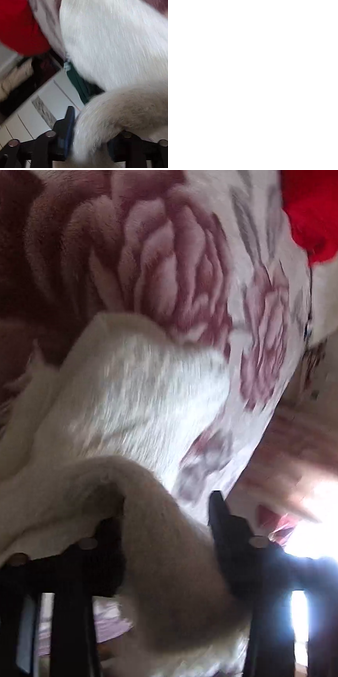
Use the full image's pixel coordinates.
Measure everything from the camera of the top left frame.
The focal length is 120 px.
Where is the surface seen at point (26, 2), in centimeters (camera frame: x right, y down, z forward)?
(-36.1, -49.8, 61.4)

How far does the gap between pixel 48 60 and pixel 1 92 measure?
3.020ft

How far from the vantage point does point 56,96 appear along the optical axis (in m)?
1.470

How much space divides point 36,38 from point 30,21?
0.623ft

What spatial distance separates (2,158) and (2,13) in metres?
1.000

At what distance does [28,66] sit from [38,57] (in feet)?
0.845

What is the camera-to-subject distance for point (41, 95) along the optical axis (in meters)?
1.504

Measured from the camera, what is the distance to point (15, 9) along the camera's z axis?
63.8 centimetres

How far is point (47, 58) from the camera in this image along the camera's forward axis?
1921 mm

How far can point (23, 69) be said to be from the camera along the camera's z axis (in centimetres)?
174.0

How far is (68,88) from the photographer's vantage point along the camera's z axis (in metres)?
1.531

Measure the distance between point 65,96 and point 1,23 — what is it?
1019mm

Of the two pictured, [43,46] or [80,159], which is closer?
[80,159]

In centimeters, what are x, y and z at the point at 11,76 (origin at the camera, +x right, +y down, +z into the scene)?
(-115.6, -10.9, 178.1)

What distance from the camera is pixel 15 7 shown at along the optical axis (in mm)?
627

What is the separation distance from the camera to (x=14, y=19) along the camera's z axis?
0.721 m

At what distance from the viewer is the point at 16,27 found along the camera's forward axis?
803mm

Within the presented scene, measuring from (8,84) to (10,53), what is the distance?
47.5 cm

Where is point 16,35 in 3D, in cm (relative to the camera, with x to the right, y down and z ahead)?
(-56.0, -39.2, 89.2)
